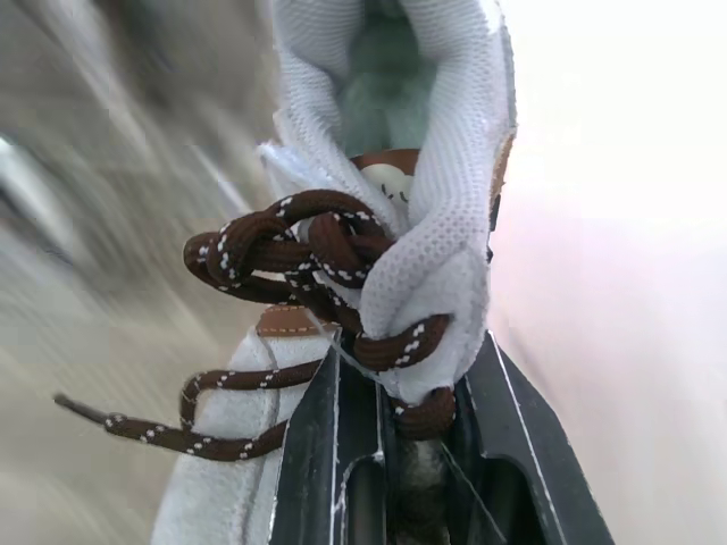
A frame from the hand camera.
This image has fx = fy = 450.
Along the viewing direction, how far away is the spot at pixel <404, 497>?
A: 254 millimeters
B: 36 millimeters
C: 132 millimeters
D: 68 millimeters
D
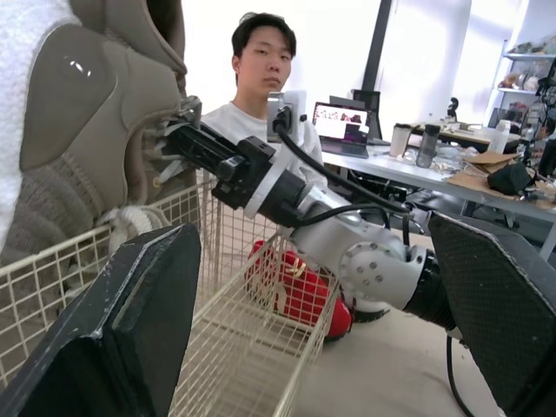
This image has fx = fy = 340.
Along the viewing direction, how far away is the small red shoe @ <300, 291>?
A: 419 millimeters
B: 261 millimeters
A
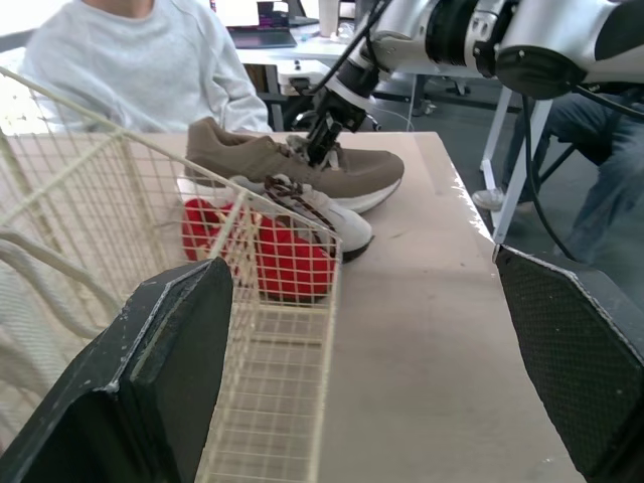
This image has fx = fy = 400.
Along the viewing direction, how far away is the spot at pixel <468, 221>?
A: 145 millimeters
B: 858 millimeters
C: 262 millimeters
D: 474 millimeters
D
